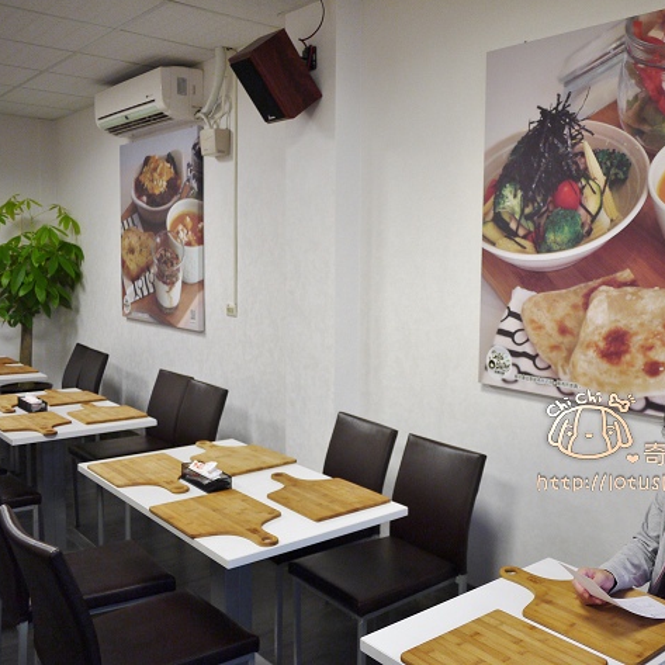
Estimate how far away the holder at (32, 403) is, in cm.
383.7
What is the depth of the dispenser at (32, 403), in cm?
383.7
